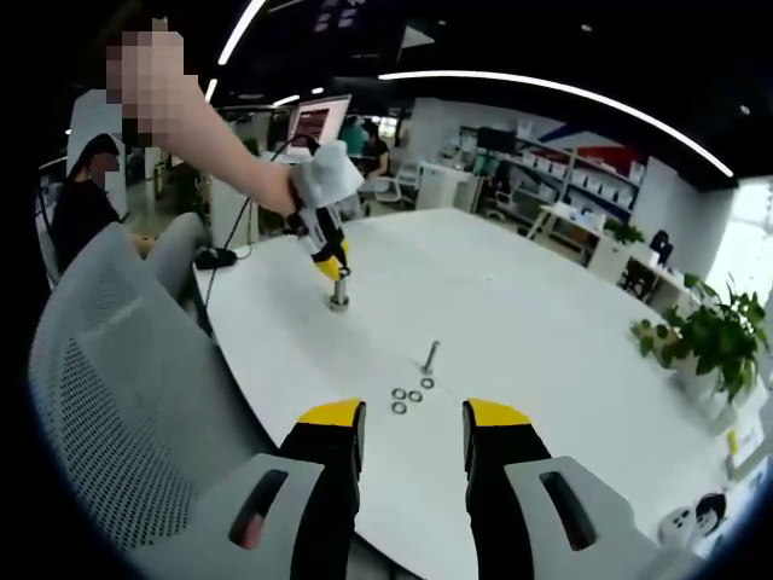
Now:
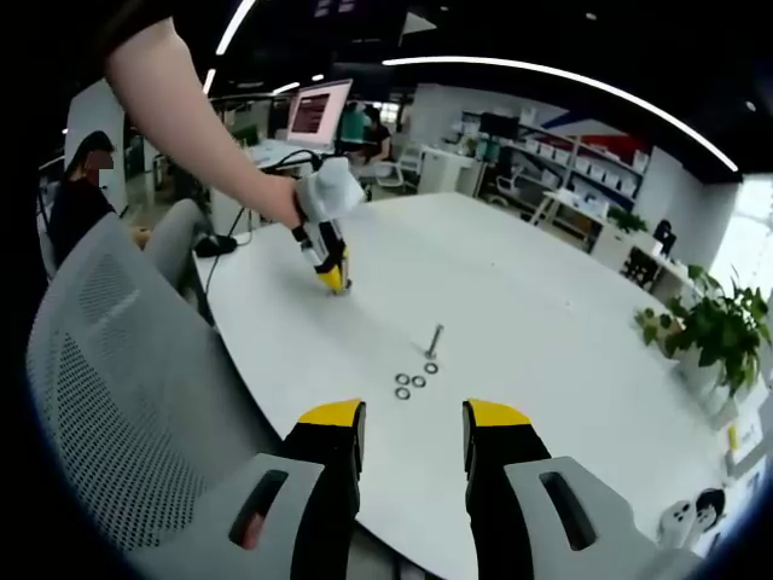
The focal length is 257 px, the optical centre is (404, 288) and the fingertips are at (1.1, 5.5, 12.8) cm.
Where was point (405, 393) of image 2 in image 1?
[401, 408]
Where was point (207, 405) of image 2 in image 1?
[206, 416]
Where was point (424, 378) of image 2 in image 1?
[420, 393]
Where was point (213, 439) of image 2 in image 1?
[211, 449]
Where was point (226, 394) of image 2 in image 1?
[225, 407]
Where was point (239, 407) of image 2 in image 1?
[238, 421]
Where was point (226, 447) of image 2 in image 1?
[225, 458]
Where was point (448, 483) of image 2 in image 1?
[445, 493]
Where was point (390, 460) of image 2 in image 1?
[389, 472]
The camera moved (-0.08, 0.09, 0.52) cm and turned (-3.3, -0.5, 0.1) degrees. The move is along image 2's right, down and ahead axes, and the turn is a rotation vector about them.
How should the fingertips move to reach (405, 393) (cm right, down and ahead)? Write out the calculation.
In image 1: (401, 408)
Lens distortion: small
Corrected for the turn = (401, 408) rotated by (3.3, 0.5, -0.1) degrees = (403, 390)
Parallax in y = 390 − 393 = -3 px, too small to triangulate
Depth by eye ≈ 29.5 cm
Right of the camera ≈ 0.1 cm
Down from the camera ≈ 12.9 cm
From the fingertips = (right, down, depth) − fingertips = (0.1, 12.9, 29.5) − (1.1, 5.5, 12.8) = (-1.0, 7.4, 16.7) cm
Between the fingers? no
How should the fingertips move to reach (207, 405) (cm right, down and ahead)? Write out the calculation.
In image 1: (206, 416)
Lens distortion: too large to triangulate
Depth by eye ≈ 20.3 cm
Right of the camera ≈ -22.5 cm
Down from the camera ≈ 13.3 cm
From the fingertips = (right, down, depth) − fingertips = (-22.5, 13.3, 20.3) − (1.1, 5.5, 12.8) = (-23.6, 7.8, 7.5) cm
Between the fingers? no
